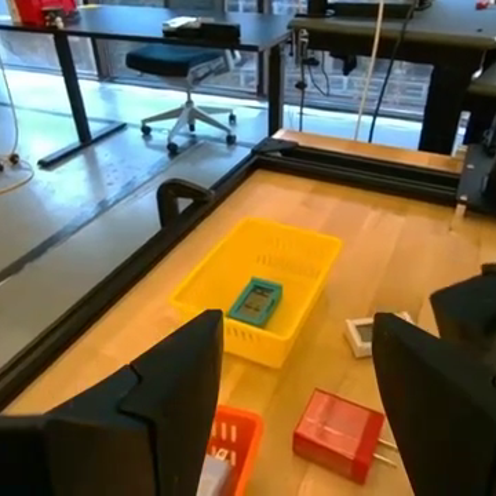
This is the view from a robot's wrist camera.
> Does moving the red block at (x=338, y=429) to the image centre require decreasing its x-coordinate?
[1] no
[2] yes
[2] yes
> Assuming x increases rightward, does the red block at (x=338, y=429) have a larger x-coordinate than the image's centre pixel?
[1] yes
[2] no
[1] yes
